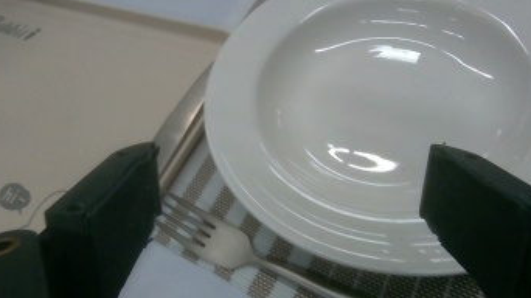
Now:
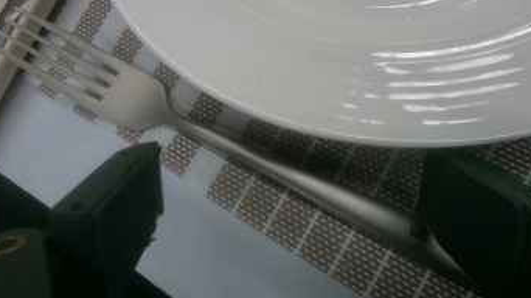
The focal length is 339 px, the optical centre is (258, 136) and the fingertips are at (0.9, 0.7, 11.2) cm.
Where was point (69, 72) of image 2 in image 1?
[180, 224]
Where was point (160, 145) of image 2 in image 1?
[248, 279]
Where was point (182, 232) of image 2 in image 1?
out of view
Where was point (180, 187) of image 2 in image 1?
out of view
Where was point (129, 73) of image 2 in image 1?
[223, 227]
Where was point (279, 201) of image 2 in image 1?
out of view
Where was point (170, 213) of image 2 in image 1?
out of view
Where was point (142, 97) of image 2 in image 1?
[232, 244]
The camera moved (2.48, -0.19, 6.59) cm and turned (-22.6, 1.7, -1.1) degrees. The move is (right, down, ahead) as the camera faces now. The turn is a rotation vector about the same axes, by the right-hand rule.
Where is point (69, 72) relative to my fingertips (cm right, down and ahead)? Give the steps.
In image 1: (180, 224)
Lens distortion: small
Without the rotation = (180, 224) rotated by (22.6, -1.7, 1.1) degrees = (171, 87)
Shift in x = 171 − 69 = 102 px
Pixels from centre = 171 − 258 = -87 px
Depth = (focal length × move right − pixels from centre × move ahead) / shift = (339 × 2.48 − (-87) × 6.59) / 102 = (840.72 − (-573.33)) / 102 = 1414.05 / 102 = 13.9 cm
Right of the camera = (x − centre x) × depth / focal length = (69 − 258) × 13.9 / 339 = -7.7 cm
Down from the camera = (y − centre y) × depth / focal length = (72 − 136) × 13.9 / 339 = -2.6 cm
From the fingertips = (right, down, depth) − fingertips = (-7.7, -2.6, 13.9) − (0.9, 0.7, 11.2) = (-8.6, -3.3, 2.7) cm
Between the fingers? no
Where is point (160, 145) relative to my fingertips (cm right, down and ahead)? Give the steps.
In image 1: (248, 279)
Lens distortion: small
Without the rotation = (248, 279) rotated by (22.6, -1.7, 1.1) degrees = (238, 137)
Shift in x = 238 − 160 = 78 px
Pixels from centre = 238 − 258 = -20 px
Depth = (focal length × move right − pixels from centre × move ahead) / shift = (339 × 2.48 − (-20) × 6.59) / 78 = (840.72 − (-131.8)) / 78 = 972.52 / 78 = 12.5 cm
Right of the camera = (x − centre x) × depth / focal length = (160 − 258) × 12.5 / 339 = -3.6 cm
Down from the camera = (y − centre y) × depth / focal length = (145 − 136) × 12.5 / 339 = 0.3 cm
From the fingertips = (right, down, depth) − fingertips = (-3.6, 0.3, 12.5) − (0.9, 0.7, 11.2) = (-4.5, -0.4, 1.3) cm
Between the fingers? maybe
